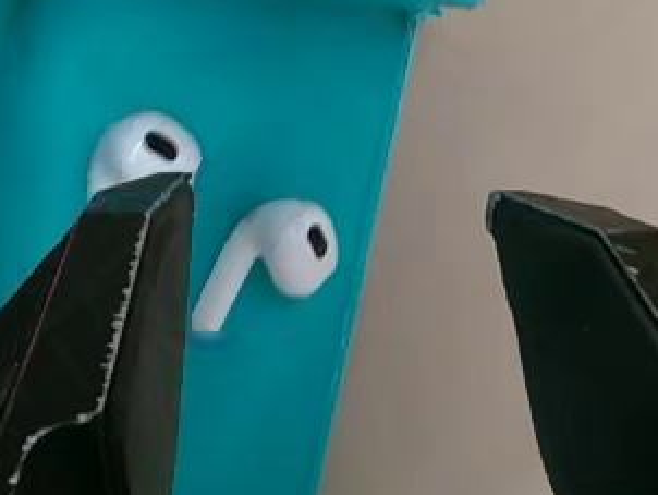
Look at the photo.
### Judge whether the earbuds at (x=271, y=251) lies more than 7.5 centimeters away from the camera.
Yes

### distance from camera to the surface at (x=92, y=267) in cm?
~7.2 centimeters

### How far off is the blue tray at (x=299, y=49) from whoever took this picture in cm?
~15.1 centimeters

